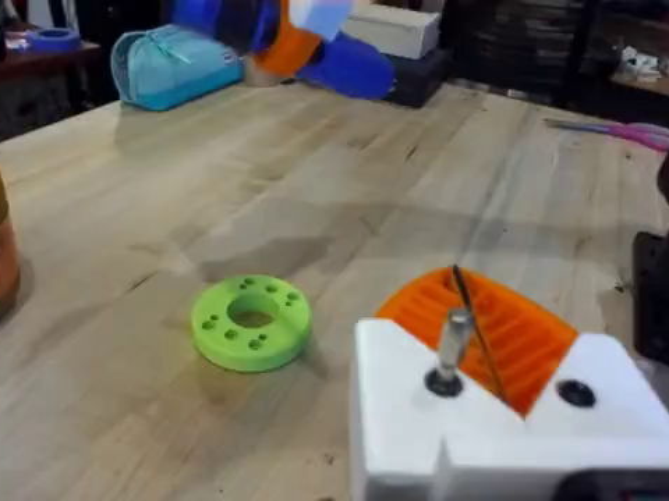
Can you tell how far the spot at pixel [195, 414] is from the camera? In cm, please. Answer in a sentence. The depth of the spot at pixel [195, 414] is 32.7 centimetres.
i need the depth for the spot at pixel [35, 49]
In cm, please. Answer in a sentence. In camera coordinates, the spot at pixel [35, 49] has a depth of 127.1 centimetres.
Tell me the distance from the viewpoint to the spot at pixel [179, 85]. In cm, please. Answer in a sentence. The spot at pixel [179, 85] sits 74.7 centimetres from the camera.
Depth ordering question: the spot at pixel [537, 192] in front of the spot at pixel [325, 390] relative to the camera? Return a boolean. False
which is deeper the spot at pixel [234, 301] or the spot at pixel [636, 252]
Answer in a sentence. Of the spot at pixel [234, 301] and the spot at pixel [636, 252], the one with the larger depth is the spot at pixel [636, 252].
